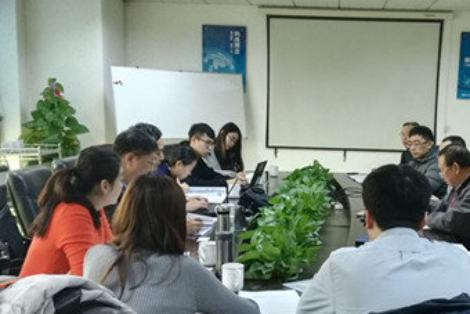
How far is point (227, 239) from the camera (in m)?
2.957
